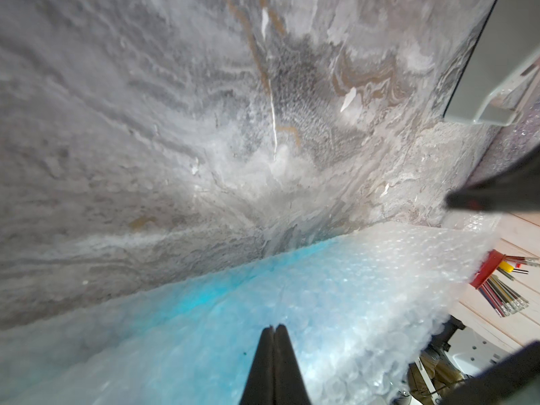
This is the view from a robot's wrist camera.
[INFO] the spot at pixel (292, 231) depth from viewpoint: 14.9 cm.
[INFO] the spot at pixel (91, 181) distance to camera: 7.1 cm.
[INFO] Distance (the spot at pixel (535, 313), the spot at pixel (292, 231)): 83.7 cm.
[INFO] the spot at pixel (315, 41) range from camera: 9.4 cm.
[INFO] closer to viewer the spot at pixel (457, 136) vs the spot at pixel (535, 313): The spot at pixel (457, 136).
